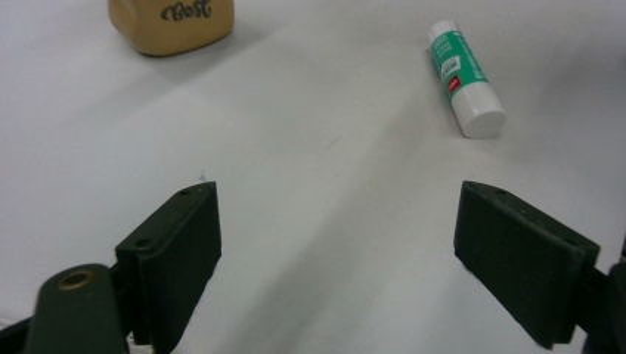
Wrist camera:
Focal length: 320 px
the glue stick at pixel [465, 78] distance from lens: 0.21 meters
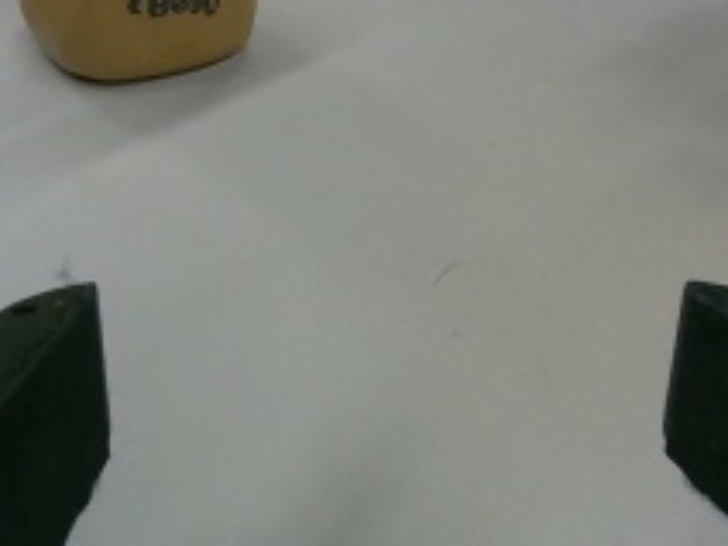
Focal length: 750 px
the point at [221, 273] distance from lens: 0.21 meters
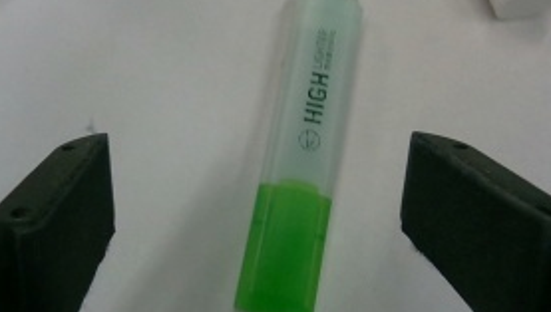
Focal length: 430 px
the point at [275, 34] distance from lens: 0.17 meters
